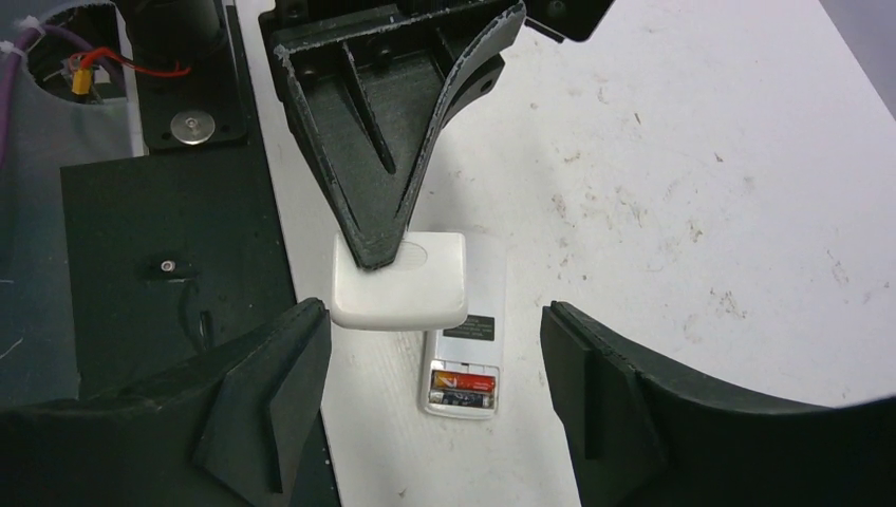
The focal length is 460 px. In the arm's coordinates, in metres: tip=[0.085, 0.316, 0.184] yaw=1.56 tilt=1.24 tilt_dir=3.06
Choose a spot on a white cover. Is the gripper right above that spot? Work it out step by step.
White cover: at (399, 283)
Going straight down, the gripper lands at: (428, 318)
Error right in the picture ≈ -0.010 m
Error up in the picture ≈ 0.012 m
Picture right, in the arm's axes = (cos(yaw), sin(yaw)) = (cos(1.56), sin(1.56)) = (0.011, 1.000)
Picture up, in the arm's axes = (-sin(yaw), cos(yaw)) = (-1.000, 0.011)
Move = error right × picture right + error up × picture up = -0.010 × (0.011, 1.000) + 0.012 × (-1.000, 0.011) = (-0.012, -0.010) m
New position = tip + move = (0.085, 0.316) + (-0.012, -0.010) = (0.073, 0.306) m
Length of the move = √((-0.012)² + (-0.010)²) = 0.016 m
Lined up (within 0.02 m)? 0.016 < 0.02, so yes
